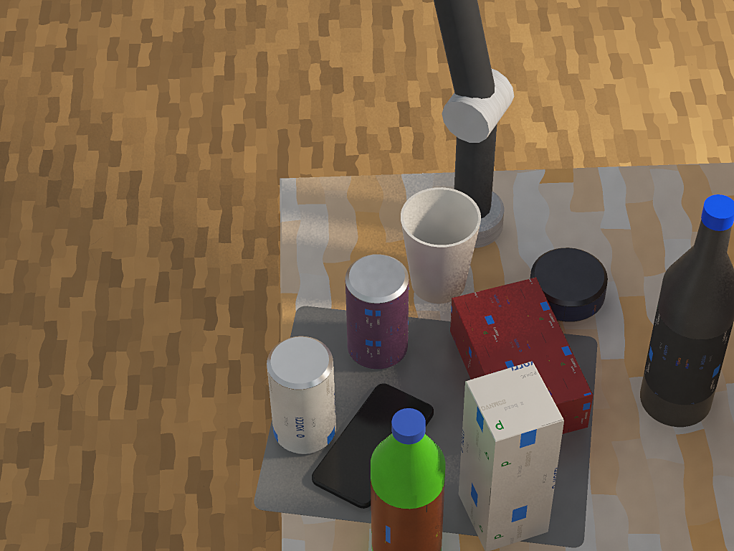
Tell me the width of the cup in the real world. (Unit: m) Somewhere near 0.07 meters.
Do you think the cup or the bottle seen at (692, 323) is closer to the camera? Going with the bottle.
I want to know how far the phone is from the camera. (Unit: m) I'd estimate 1.67 meters.
